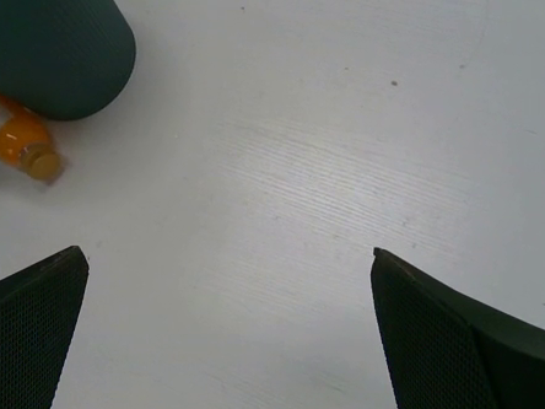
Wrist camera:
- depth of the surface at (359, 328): 477 millimetres
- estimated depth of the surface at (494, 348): 78 millimetres
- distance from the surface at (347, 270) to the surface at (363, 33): 271 millimetres
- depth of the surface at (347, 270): 492 millimetres
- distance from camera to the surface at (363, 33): 554 millimetres
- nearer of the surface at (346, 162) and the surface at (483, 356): The surface at (483, 356)
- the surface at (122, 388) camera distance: 496 millimetres
